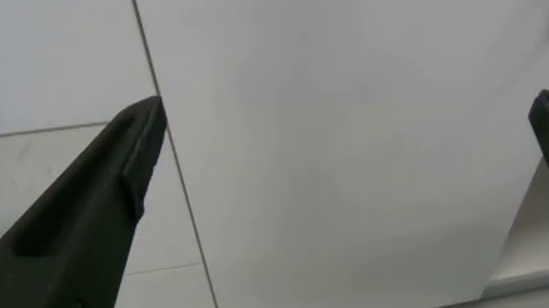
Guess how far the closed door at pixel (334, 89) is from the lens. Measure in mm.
Approximately 419 mm.
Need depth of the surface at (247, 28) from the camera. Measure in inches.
Approximately 15 in.
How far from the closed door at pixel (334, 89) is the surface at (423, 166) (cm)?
Approximately 15 cm.
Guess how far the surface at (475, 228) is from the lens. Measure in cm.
Approximately 59 cm.
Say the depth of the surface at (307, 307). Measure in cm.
Approximately 66 cm.
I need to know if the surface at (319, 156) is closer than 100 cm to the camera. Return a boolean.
True
